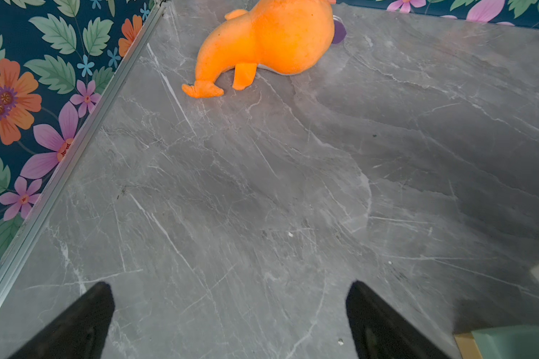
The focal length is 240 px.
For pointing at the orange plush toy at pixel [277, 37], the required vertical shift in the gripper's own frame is up.
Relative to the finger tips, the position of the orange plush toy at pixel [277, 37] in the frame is higher.
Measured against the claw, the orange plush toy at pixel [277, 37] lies right.
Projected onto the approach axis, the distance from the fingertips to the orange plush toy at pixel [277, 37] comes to 0.28m.
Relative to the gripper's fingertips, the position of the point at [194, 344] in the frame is lower.
